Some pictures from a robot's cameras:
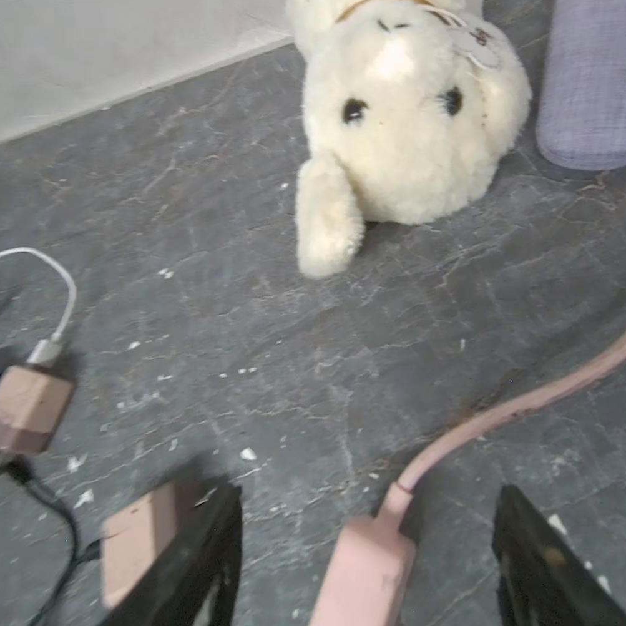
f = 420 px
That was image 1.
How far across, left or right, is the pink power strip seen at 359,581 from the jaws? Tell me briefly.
6 mm left to line up with the pink power strip seen at 359,581.
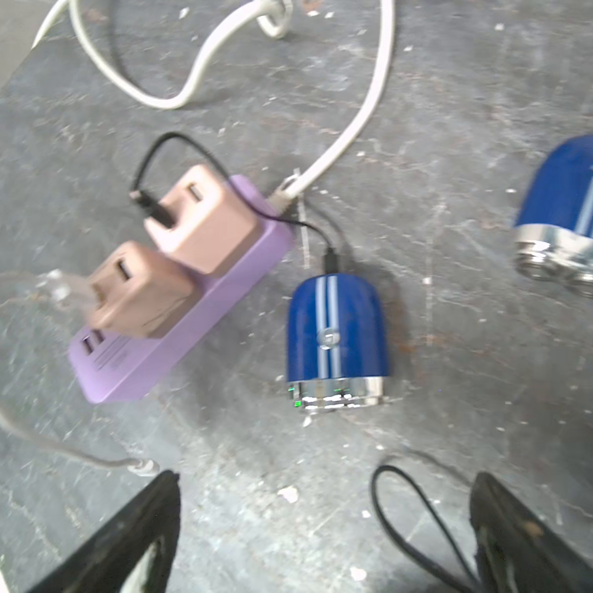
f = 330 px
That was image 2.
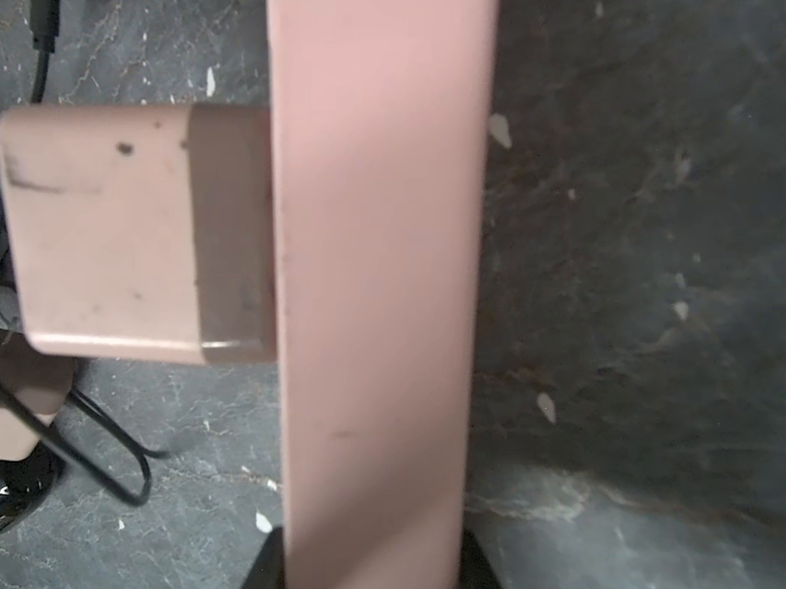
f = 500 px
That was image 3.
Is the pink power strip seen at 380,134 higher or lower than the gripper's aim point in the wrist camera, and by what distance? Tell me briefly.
About 75 mm up.
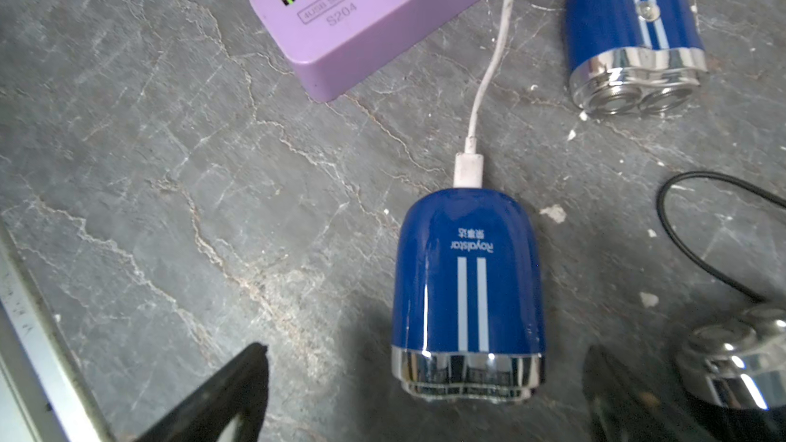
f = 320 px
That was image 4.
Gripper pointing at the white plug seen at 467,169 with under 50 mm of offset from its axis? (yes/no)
yes
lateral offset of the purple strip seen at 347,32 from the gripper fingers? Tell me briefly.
It's 37 mm left.
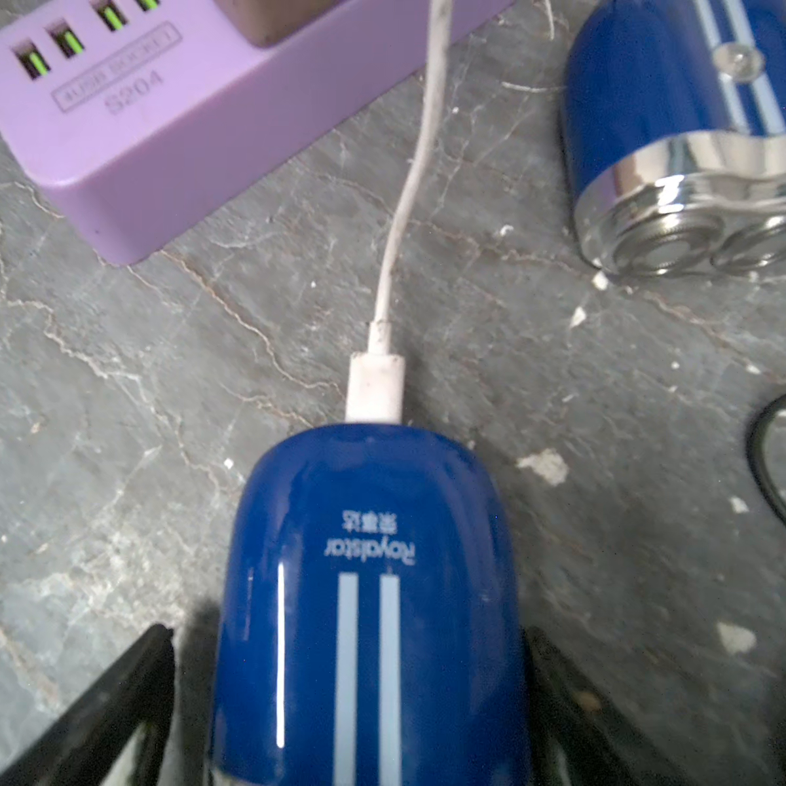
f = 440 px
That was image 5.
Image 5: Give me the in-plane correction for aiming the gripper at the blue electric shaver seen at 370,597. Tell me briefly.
I'd say 3 mm right and 31 mm up.
